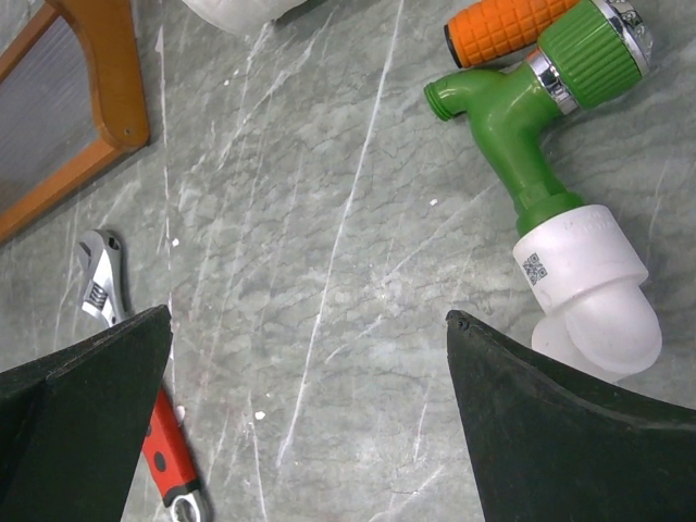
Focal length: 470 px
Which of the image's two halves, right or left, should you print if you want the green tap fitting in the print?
Right.

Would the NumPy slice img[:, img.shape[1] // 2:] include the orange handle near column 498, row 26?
Yes.

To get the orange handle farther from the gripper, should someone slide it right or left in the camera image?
Right.

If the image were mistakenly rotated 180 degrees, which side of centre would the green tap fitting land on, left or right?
Left.

